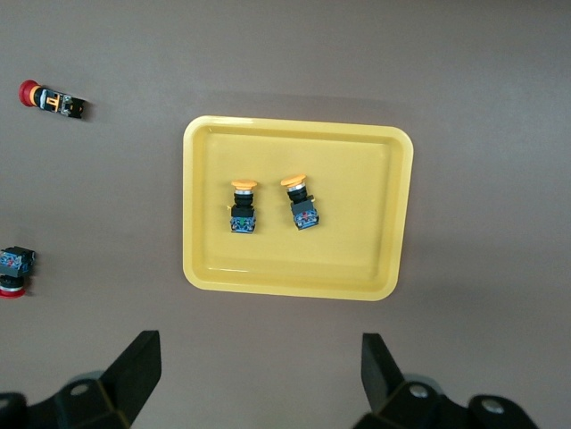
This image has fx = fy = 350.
If this image loads line by line from the top down, which of the yellow-orange cap near (x=243, y=185) or the red cap near (x=27, y=87) appears on screen first? -> The red cap.
Looking at this photo, which side of the yellow-orange cap near (x=243, y=185) holds the red cap near (x=27, y=87), left or right? -> Left.
A mislabeled point sits on the yellow-orange cap near (x=243, y=185) although it was supposed to mark the red cap near (x=27, y=87). Is the mistake an offset to the right or left? -> Right.
